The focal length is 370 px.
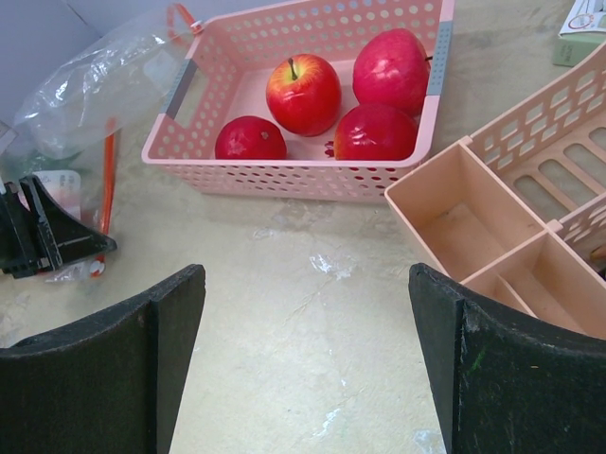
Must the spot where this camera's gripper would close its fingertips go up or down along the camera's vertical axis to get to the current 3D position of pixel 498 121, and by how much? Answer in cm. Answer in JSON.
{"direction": "up", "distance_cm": 9.1}

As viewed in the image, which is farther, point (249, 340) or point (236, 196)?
point (236, 196)

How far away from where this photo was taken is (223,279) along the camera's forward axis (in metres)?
0.392

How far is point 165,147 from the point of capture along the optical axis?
1.337 feet

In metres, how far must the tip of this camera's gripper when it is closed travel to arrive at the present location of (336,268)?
0.202

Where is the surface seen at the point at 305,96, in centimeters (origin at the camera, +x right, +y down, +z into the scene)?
(-0.4, -13.3, 36.3)

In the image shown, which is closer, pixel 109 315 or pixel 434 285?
pixel 109 315

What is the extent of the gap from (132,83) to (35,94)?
0.184 metres

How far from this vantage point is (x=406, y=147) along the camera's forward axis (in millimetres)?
305

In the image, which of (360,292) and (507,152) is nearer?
(507,152)

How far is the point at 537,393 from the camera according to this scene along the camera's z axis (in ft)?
0.216

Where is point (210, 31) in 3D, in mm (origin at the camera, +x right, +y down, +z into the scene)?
(-121, -245, 451)

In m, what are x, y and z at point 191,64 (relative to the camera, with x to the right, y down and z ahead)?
(-0.138, -0.197, 0.433)

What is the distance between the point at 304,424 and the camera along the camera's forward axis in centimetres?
30.4

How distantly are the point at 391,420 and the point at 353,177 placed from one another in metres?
0.195

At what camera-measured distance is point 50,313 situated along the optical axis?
1.553ft

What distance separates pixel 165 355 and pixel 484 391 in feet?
0.282

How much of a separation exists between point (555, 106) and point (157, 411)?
0.311 metres

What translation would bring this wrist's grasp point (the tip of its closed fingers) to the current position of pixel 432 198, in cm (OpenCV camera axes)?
(9.9, -4.3, 14.6)

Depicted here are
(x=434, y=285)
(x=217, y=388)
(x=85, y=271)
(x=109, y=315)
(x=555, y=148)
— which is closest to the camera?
(x=109, y=315)

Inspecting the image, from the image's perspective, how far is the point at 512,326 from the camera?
8.3 centimetres

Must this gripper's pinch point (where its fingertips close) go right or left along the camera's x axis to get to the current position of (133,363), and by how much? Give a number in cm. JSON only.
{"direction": "left", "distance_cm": 4.1}

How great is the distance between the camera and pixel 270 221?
39.9 cm

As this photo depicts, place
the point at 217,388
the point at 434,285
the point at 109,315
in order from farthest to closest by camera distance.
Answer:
the point at 217,388 > the point at 434,285 > the point at 109,315

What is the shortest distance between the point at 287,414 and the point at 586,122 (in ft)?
1.152

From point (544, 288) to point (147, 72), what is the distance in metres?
0.634

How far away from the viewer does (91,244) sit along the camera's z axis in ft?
1.406
